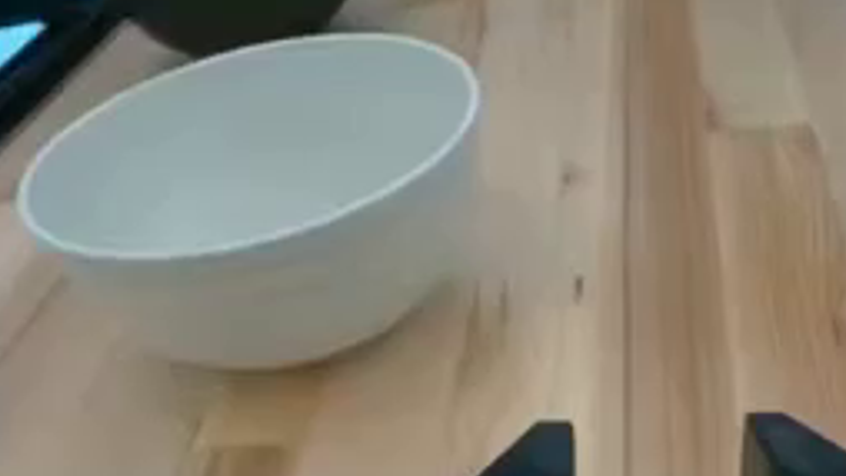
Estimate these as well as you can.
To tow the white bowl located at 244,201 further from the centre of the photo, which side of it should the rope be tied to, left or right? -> left
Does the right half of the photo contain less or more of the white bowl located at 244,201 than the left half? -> less
